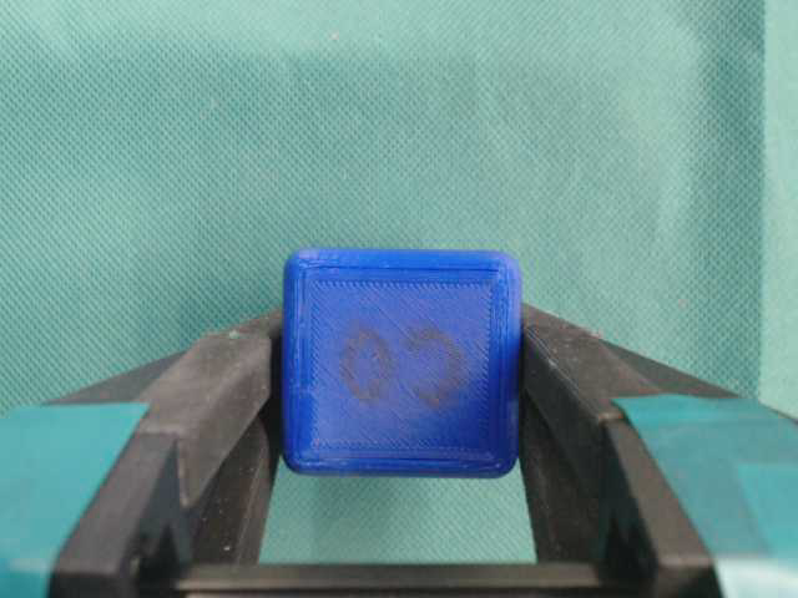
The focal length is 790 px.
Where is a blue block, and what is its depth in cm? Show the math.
Location: (399, 361)
Edge pixels: (283, 361), (517, 365)
Size in the image = √((517 - 283)² + (365 - 361)²) = 234 px
Physical size ≈ 3.9 cm
Depth = focal length × physical size / size in the image = 790 × 3.9 / 234 = 13.2 cm
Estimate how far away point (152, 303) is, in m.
0.184
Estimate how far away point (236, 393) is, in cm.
11.5
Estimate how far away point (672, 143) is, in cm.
18.4
